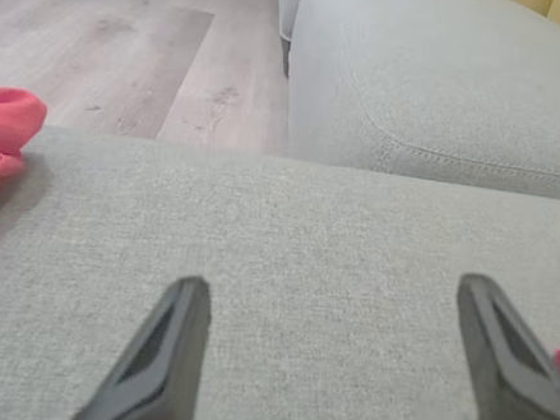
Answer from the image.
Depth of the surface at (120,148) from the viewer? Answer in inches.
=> The camera is 15.0 in from the surface at (120,148).
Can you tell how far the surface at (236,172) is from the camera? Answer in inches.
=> Looks like 14.6 in.
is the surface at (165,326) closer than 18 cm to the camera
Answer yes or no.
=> yes
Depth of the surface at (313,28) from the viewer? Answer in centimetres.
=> Roughly 114.0 cm.
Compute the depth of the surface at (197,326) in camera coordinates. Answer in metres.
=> 0.095 m.
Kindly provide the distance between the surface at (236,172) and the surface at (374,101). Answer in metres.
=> About 0.322 m.
